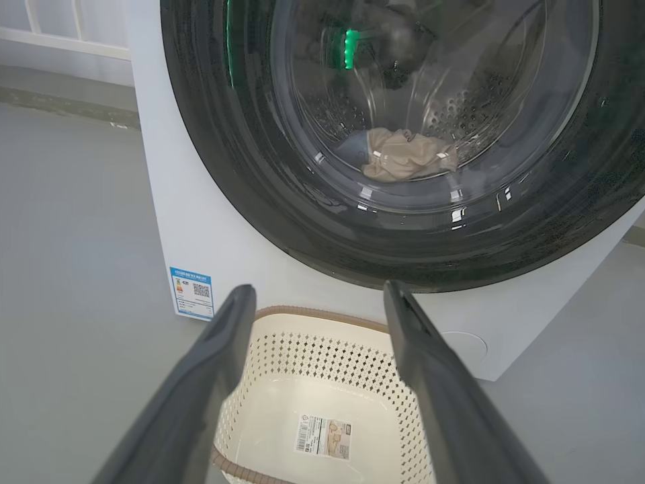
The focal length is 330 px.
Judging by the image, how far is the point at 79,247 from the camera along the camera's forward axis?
27.06 inches

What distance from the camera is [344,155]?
450 millimetres

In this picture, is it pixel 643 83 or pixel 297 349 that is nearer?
pixel 643 83

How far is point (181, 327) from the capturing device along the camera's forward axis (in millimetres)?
592

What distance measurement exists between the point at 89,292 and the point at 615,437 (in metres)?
0.977

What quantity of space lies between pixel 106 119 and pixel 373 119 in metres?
1.091

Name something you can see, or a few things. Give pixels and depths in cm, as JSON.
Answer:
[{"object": "clothes", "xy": [407, 154], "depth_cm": 43.1}, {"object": "washing machine door", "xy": [605, 169], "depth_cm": 29.3}]

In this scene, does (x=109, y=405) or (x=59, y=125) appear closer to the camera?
(x=109, y=405)

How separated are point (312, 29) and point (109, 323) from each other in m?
0.564

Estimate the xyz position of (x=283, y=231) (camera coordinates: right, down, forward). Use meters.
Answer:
(-0.047, -0.012, 0.394)

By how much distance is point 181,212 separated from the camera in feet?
1.466

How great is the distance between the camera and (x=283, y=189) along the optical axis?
1.226 ft

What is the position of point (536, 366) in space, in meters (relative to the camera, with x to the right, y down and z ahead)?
(0.427, 0.248, 0.643)

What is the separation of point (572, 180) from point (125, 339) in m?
0.667

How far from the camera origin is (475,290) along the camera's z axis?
17.98 inches

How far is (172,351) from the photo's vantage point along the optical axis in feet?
1.814

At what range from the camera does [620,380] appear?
64.9 centimetres
